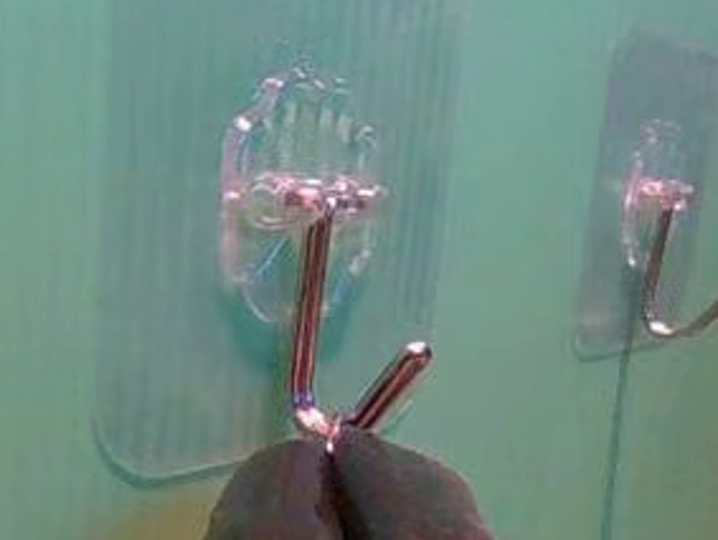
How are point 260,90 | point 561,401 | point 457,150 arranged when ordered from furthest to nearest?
point 561,401 > point 457,150 > point 260,90

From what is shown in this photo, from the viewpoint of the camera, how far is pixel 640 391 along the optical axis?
24.5 centimetres

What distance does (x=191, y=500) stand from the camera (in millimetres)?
121

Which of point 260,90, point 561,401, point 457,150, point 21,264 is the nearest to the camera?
point 21,264

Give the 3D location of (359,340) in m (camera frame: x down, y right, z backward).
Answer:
(0.010, 0.000, -0.145)

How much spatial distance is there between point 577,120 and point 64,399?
12.4 centimetres

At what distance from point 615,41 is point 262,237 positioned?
10.7 cm

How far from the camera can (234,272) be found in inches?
4.86

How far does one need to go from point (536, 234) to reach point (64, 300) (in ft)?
0.352

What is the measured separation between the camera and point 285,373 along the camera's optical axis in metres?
0.132

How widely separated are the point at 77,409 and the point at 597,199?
133mm

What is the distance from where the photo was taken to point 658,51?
22.6 cm

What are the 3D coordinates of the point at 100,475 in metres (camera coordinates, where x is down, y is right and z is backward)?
(0.022, -0.028, -0.109)

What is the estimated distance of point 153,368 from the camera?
0.375 feet

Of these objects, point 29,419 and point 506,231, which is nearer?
point 29,419

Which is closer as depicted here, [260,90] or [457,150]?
[260,90]

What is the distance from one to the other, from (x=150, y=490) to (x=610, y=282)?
133mm

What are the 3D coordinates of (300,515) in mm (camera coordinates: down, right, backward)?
(19, -4, -77)

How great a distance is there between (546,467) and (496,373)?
3.4 centimetres

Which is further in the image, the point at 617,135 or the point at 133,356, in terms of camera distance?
the point at 617,135

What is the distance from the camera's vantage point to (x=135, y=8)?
0.108 m

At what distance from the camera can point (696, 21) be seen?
0.793 ft

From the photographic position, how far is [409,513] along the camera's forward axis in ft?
0.248
